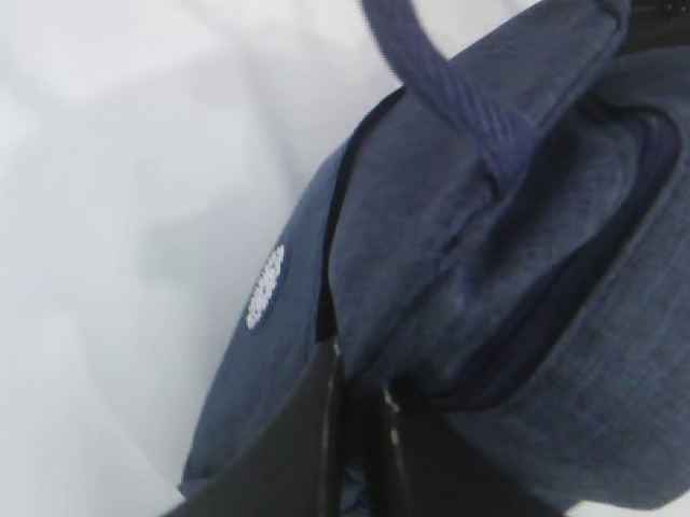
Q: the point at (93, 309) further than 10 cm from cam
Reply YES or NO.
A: YES
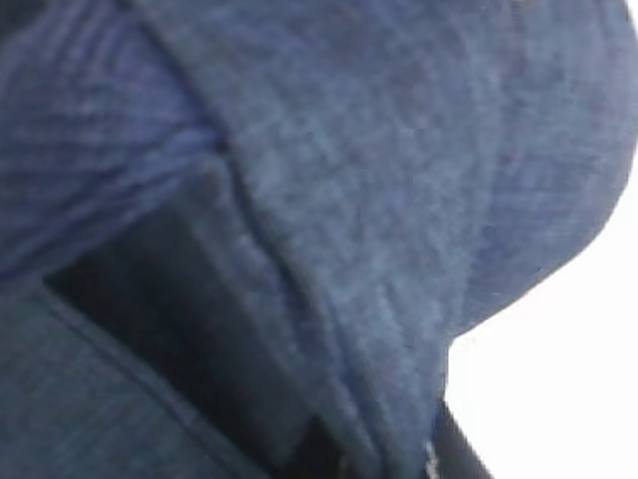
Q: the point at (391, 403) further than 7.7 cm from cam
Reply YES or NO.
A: YES
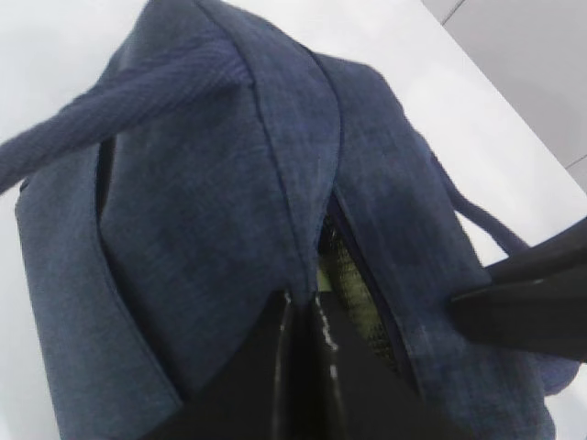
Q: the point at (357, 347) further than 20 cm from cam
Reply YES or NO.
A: NO
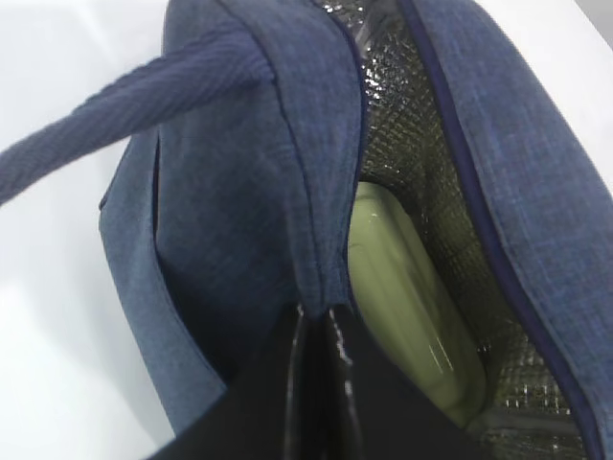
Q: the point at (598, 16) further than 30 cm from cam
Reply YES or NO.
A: YES
